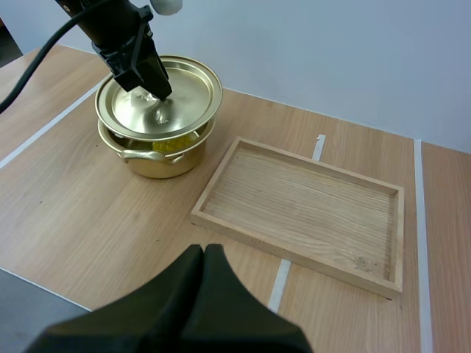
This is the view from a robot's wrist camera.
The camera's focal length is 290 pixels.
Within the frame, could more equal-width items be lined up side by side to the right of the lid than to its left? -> Yes.
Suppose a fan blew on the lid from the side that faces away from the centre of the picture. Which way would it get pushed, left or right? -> Right.
